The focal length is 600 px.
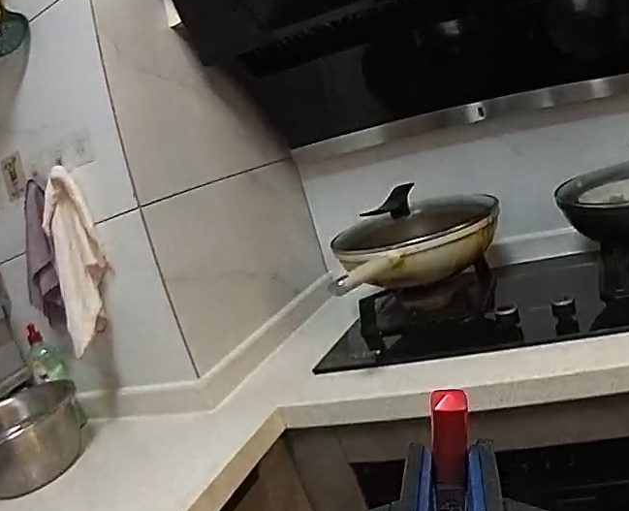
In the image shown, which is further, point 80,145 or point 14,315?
point 14,315

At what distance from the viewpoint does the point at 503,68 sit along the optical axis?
1.104 metres

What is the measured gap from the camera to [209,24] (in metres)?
1.067

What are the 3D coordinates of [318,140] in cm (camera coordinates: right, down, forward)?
(0.3, -25.8, 134.1)

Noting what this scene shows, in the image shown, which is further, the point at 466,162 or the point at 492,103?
the point at 466,162

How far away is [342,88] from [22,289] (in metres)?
0.774

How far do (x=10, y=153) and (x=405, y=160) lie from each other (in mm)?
854

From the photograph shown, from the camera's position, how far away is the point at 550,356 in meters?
0.791

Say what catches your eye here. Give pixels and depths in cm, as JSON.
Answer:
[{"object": "red chopstick", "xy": [449, 439], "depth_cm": 10.9}]

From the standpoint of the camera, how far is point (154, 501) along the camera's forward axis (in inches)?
29.03

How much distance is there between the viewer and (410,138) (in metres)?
1.328

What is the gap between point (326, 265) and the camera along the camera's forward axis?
149.9cm

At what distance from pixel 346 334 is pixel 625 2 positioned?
2.688ft

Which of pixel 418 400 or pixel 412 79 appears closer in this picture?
pixel 418 400

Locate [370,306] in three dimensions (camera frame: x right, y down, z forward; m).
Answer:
(0.103, 0.094, 1.103)

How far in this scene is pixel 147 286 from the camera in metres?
0.982

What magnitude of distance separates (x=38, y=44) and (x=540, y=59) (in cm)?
94.0

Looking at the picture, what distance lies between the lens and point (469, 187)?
1.302m
